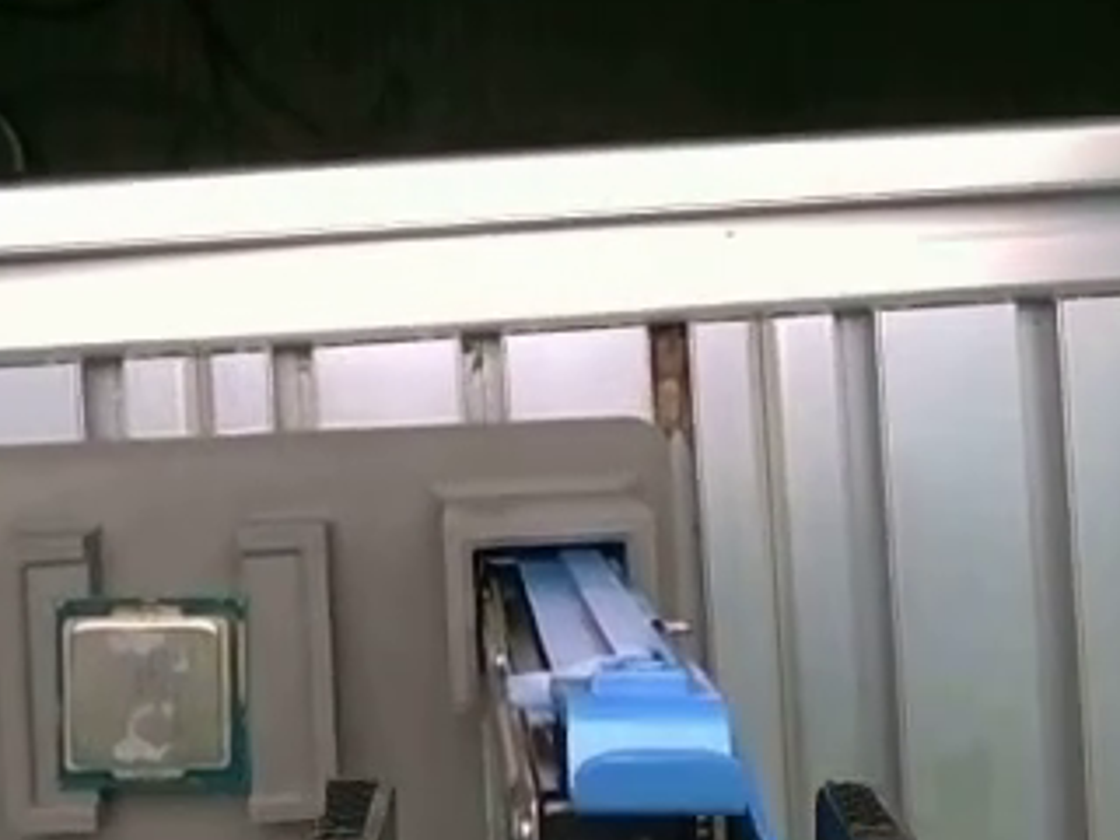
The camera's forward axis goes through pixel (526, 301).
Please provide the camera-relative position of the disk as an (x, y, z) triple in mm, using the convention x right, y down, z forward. 12, 44, 143
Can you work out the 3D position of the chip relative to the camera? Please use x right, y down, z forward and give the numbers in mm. -73, 76, 269
